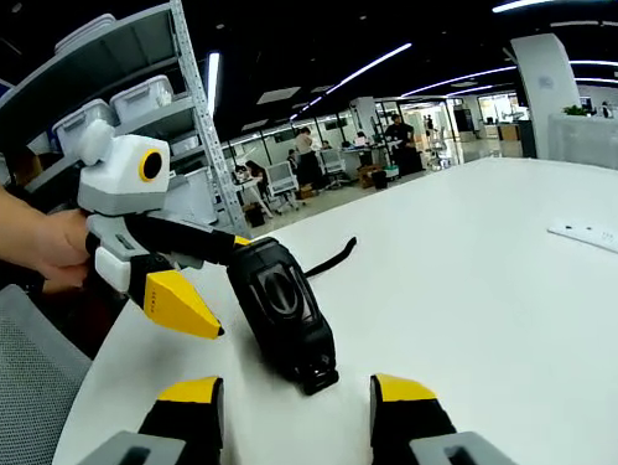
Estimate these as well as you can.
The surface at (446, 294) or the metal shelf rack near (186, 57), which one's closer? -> The surface at (446, 294) is in front.
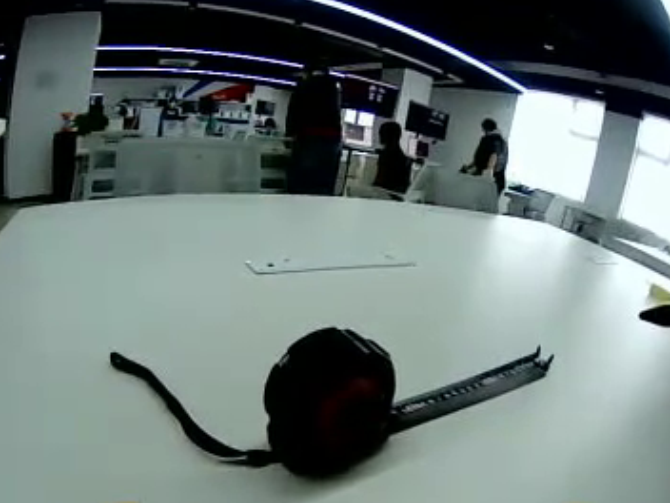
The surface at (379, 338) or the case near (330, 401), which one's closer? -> The case near (330, 401) is in front.
